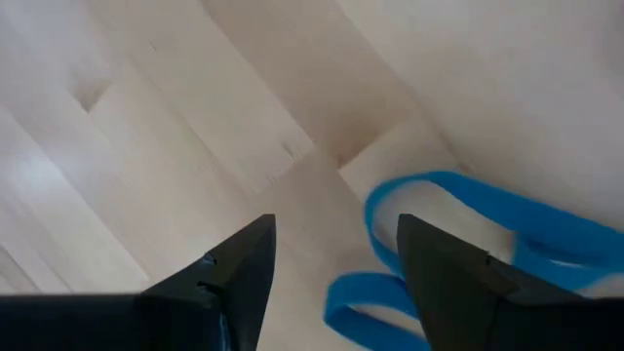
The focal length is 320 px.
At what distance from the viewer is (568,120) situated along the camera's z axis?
0.122m

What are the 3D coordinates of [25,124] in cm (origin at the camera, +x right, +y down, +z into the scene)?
(-19.0, -3.4, 21.0)

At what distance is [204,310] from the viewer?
5.2 cm

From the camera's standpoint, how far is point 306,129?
0.154 m

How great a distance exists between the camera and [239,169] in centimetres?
17.1

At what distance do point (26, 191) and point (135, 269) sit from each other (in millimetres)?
101

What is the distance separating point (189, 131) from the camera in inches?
6.84

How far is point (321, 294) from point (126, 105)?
155 millimetres

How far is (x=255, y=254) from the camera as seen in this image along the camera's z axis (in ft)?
0.255

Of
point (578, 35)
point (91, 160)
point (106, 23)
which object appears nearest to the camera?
point (578, 35)

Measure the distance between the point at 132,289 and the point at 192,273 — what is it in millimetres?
192

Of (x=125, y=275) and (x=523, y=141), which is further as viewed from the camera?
(x=125, y=275)

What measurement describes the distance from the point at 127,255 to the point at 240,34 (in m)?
0.163

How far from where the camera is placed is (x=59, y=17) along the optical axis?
0.180 m

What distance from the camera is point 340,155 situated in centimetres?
15.3

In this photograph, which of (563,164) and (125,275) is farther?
(125,275)

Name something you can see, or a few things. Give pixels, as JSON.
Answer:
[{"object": "blue band", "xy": [480, 194]}]

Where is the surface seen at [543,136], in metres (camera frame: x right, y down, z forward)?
(0.093, -0.015, 0.126)
